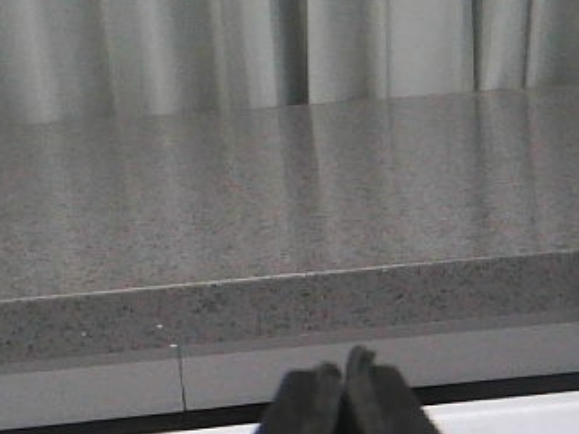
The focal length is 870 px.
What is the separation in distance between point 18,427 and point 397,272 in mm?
252

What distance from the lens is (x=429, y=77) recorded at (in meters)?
1.133

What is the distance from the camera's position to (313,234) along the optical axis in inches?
23.41

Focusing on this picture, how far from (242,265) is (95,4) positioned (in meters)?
0.704

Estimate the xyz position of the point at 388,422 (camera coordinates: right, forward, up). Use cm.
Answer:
(1.2, 10.1, -2.4)

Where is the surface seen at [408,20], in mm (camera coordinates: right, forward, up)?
(152, 1114, 251)

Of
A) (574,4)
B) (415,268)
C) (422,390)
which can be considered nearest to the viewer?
(415,268)

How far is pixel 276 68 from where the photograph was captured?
1.128 metres

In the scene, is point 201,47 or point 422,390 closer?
point 422,390

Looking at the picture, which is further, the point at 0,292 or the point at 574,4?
the point at 574,4

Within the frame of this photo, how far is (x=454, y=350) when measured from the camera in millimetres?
542

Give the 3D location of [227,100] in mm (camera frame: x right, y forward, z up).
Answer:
(-81, 1171, 154)

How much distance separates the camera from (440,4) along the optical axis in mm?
1100

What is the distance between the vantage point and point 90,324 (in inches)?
20.50

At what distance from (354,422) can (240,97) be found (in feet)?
3.529

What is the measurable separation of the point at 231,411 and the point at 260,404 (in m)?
0.018

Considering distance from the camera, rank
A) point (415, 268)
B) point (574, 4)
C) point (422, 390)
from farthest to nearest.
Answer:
point (574, 4) → point (422, 390) → point (415, 268)

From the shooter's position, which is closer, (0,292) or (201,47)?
(0,292)

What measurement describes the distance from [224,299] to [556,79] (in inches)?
30.92

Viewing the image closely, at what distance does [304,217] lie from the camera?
636mm

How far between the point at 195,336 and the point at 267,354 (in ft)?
0.148

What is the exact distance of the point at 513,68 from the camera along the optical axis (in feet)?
3.718

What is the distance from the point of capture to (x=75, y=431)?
0.553 metres
